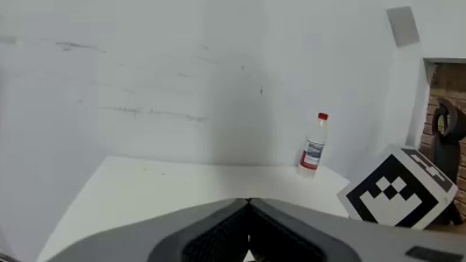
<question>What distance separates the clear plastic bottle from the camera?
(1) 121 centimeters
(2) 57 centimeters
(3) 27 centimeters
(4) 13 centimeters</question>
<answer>2</answer>
